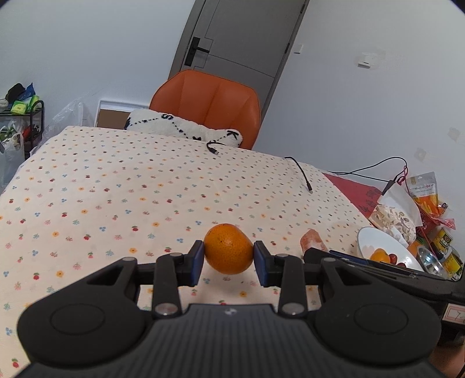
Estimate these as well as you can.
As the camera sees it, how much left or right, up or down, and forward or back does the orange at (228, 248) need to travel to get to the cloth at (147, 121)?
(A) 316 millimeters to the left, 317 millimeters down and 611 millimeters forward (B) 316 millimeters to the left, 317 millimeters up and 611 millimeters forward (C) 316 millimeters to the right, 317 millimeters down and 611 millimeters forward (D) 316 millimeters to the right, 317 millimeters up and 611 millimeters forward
(B) 316 millimeters to the left, 317 millimeters up and 611 millimeters forward

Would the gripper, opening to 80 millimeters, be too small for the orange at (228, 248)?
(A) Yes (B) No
(B) No

